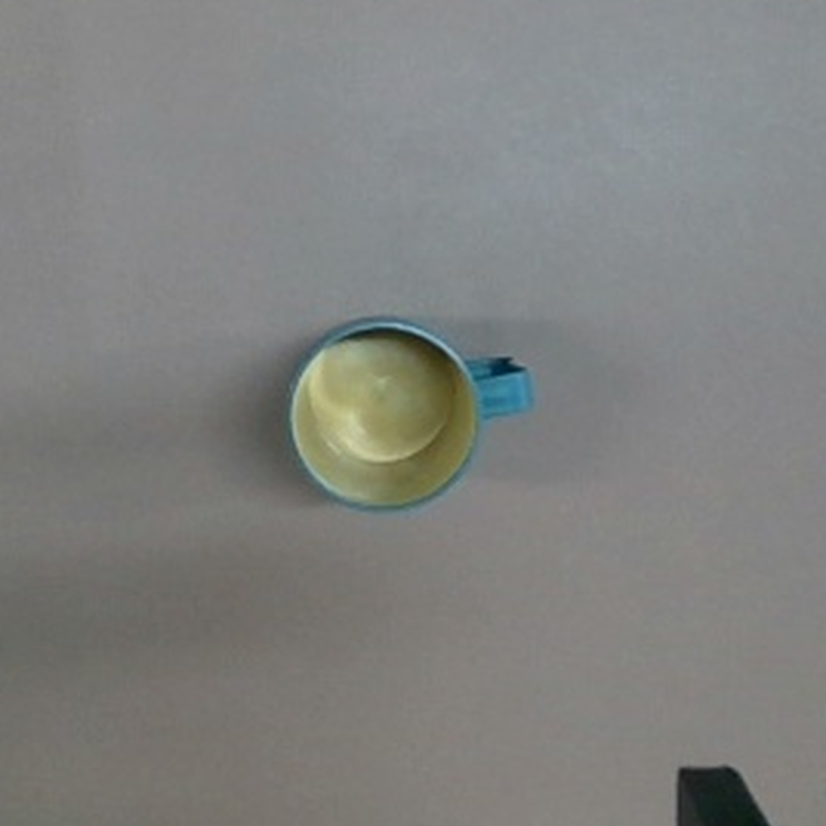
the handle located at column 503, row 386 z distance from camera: 21.8 inches.
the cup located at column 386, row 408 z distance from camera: 23.5 inches.
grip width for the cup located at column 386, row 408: 3.6 inches.
